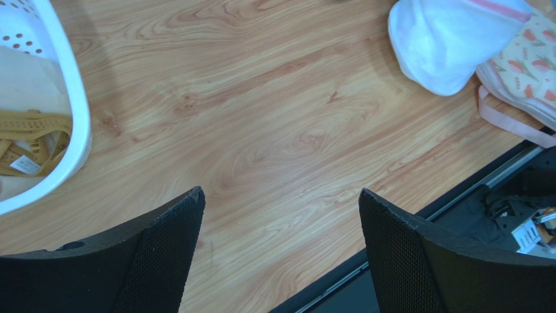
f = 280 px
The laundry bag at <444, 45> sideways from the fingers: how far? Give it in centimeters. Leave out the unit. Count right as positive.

21

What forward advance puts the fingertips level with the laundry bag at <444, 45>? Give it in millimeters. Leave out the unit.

263

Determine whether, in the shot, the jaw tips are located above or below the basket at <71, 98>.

below

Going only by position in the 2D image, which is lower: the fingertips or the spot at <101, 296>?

the spot at <101, 296>

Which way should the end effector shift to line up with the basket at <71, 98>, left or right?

left

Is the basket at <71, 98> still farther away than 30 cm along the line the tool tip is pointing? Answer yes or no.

no

